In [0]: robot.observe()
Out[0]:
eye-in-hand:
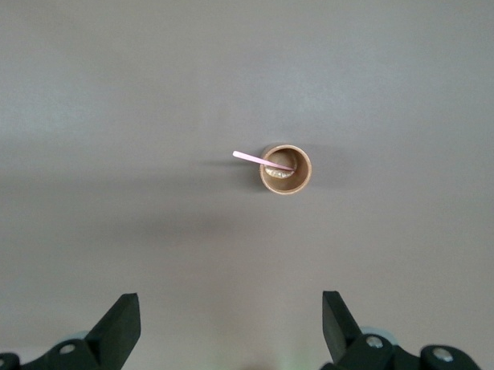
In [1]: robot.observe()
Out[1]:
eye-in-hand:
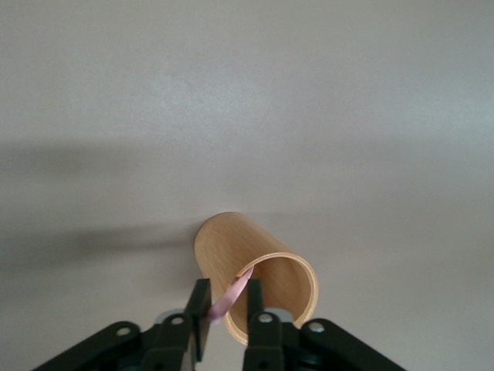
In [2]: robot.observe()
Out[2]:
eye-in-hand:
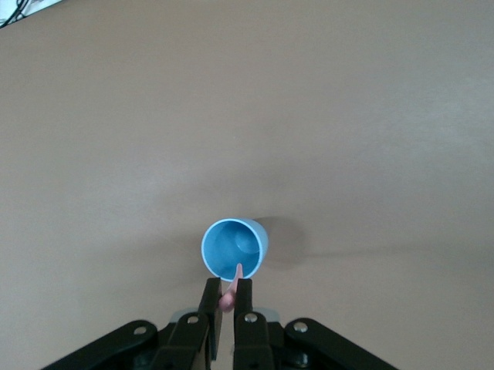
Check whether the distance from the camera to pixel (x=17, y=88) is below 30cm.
No.
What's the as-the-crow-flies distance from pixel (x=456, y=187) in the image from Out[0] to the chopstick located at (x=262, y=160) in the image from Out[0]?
Around 40.9cm.
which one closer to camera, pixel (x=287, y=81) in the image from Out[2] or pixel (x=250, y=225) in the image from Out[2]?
Pixel (x=250, y=225) in the image from Out[2].
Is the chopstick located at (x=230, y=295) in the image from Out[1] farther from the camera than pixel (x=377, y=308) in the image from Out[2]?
No.
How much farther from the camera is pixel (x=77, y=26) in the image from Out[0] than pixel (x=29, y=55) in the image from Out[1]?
33.0cm.
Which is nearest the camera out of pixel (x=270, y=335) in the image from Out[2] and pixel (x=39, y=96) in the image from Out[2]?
Pixel (x=270, y=335) in the image from Out[2].
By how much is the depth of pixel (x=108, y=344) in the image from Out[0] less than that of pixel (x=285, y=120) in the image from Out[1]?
21.8cm.
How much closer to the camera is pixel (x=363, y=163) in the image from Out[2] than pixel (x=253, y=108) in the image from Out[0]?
16.6cm.
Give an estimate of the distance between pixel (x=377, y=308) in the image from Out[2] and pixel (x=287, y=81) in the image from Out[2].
Around 35.6cm.
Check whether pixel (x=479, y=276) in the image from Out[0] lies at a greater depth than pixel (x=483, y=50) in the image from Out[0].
Yes.
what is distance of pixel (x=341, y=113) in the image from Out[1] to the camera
Around 35.9cm.
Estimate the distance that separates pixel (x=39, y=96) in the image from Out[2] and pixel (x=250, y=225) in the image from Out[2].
Around 48.8cm.
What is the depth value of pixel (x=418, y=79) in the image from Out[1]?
Around 38.7cm.
